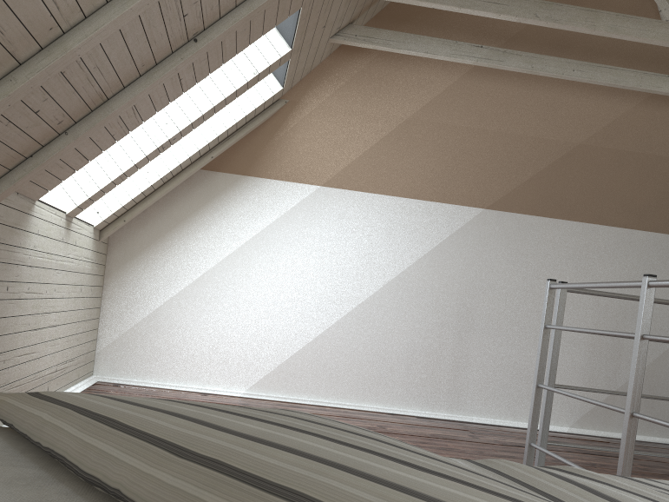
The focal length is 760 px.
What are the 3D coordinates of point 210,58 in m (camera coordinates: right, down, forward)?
(-0.44, -0.67, 2.74)

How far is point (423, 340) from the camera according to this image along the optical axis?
15.1 feet

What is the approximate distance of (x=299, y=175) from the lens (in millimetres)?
4529

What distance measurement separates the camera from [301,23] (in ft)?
10.4

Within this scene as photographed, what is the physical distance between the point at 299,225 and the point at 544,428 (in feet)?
6.35

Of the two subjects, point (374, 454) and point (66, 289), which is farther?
point (66, 289)

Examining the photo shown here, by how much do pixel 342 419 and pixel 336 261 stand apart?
3.26ft

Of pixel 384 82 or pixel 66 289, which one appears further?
pixel 384 82

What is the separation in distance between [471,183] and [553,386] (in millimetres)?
1654

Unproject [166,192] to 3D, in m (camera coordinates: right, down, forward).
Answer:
(-0.92, -0.32, 4.19)

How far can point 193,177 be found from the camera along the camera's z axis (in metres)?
4.48

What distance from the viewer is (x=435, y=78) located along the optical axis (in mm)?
4242

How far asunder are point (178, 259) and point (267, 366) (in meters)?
0.82

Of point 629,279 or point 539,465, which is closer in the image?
point 539,465

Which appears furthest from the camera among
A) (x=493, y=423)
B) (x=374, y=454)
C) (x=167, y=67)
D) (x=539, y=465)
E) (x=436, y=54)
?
(x=493, y=423)

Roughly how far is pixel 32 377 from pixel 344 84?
2261mm

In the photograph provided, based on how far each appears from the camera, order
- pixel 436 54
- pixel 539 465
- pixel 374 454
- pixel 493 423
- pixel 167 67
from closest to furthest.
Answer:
pixel 374 454
pixel 167 67
pixel 539 465
pixel 436 54
pixel 493 423

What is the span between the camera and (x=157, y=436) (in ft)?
1.81

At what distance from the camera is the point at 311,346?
14.8 feet

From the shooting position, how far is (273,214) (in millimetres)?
4532

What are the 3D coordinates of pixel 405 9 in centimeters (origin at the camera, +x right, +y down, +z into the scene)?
(36, -122, 404)

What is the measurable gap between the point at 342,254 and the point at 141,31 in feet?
8.55

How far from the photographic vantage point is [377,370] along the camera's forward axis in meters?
4.56
